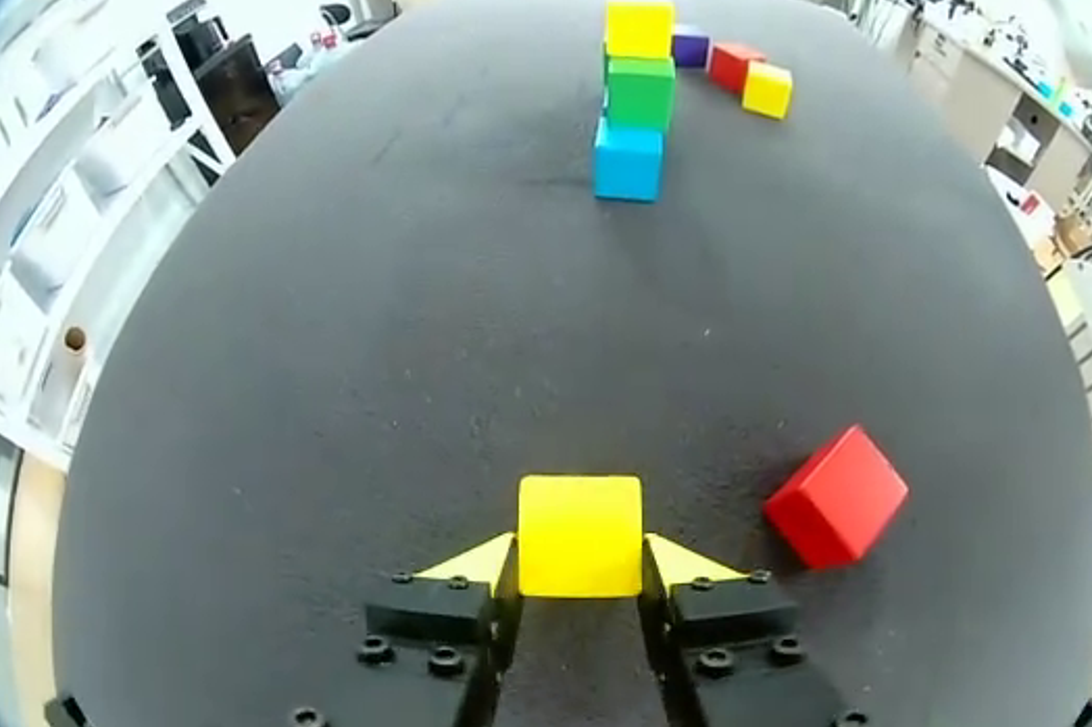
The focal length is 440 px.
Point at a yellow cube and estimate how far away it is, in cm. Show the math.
Location: (580, 521)
Edges: (517, 536), (640, 536)
Apparent span = 640 - 517 = 123 px
Real span: about 3.1 cm
Depth = focal length * real span / apparent span = 440 * 3.1 / 123 = 11.1 cm
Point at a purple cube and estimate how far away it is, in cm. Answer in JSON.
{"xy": [690, 46], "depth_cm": 26.6}
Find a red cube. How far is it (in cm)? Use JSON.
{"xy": [834, 509], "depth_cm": 10.4}
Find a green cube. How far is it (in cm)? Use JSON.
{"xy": [638, 82], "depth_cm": 16.1}
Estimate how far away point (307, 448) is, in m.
0.14
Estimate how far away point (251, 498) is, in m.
0.14
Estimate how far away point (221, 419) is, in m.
0.15
